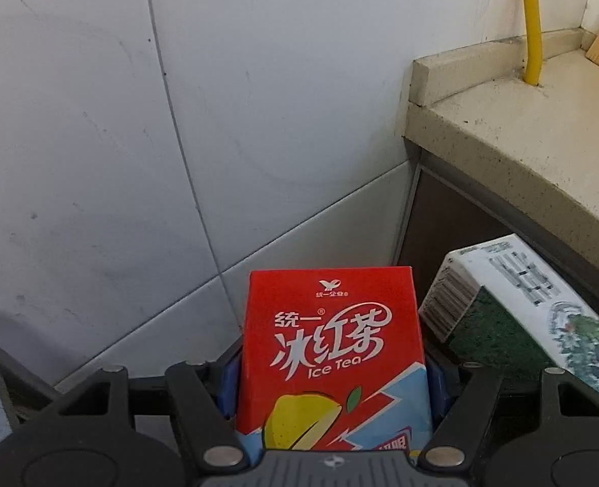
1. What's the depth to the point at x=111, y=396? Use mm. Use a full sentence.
The z-distance from the camera to the point at x=111, y=396 is 74 mm.
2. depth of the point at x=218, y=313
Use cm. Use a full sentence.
From where the picture was taken, the point at x=218, y=313 is about 31.8 cm away.
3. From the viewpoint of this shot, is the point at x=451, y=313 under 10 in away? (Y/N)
Y
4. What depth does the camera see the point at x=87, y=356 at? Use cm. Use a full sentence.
Along the camera's viewing axis, the point at x=87, y=356 is 24.0 cm out.
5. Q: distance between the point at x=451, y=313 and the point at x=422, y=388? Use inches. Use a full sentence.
Going straight from the point at x=451, y=313 to the point at x=422, y=388 covers 2.1 in.
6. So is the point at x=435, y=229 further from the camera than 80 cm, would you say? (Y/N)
N
